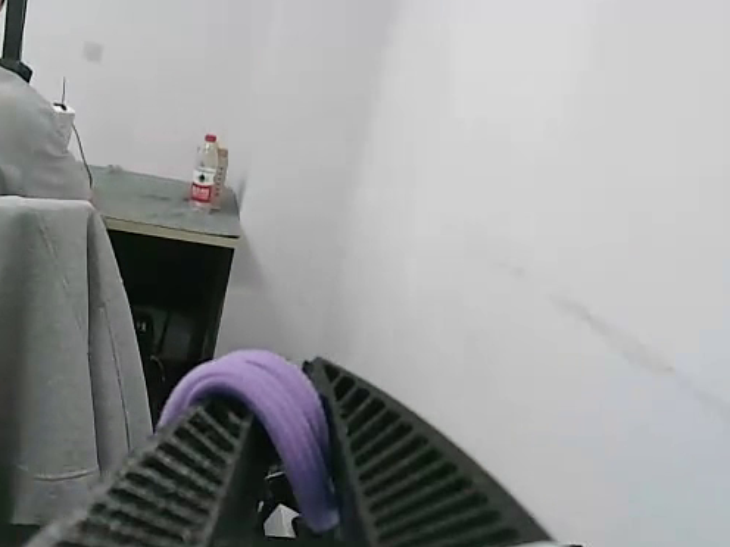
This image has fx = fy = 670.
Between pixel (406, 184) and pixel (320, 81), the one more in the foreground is pixel (406, 184).
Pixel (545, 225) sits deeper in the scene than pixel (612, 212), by 13 cm.
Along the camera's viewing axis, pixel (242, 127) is 194 cm out.
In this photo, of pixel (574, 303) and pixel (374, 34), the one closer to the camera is pixel (574, 303).
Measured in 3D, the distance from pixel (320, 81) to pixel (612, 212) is 114 cm.
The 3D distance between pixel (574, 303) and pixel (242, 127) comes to 135 cm.
